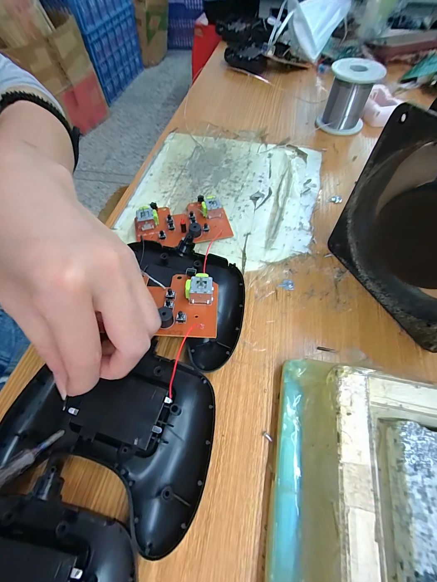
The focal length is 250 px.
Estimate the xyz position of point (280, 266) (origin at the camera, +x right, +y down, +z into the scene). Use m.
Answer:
(0.056, -0.022, 0.230)

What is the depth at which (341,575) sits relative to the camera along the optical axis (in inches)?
4.00

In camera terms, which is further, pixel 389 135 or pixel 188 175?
pixel 188 175

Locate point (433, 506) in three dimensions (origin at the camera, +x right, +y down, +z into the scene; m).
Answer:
(0.104, 0.104, 0.123)

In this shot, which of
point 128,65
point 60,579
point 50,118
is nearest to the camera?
point 60,579

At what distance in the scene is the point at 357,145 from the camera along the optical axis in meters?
0.33

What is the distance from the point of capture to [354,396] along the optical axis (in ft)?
0.45

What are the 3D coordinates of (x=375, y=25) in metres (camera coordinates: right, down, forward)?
(0.281, -0.476, 0.455)

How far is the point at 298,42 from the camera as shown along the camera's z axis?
448 mm

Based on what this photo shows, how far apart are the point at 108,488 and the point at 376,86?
0.57 m

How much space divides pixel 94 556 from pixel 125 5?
2705 millimetres

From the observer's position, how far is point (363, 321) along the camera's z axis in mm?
202

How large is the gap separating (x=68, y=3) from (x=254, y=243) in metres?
2.11

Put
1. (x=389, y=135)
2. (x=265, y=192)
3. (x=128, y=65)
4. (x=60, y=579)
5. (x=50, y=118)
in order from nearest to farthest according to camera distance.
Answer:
(x=60, y=579)
(x=389, y=135)
(x=50, y=118)
(x=265, y=192)
(x=128, y=65)

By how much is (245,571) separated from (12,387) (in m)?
0.18

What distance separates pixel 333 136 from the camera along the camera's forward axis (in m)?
0.35

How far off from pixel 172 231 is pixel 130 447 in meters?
0.18

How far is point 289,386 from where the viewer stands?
165mm

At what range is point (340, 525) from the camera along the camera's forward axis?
0.11 m

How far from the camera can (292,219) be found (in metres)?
0.26

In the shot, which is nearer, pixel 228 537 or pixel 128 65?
pixel 228 537

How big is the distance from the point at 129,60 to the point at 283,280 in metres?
2.66

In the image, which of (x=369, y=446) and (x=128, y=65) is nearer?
(x=369, y=446)
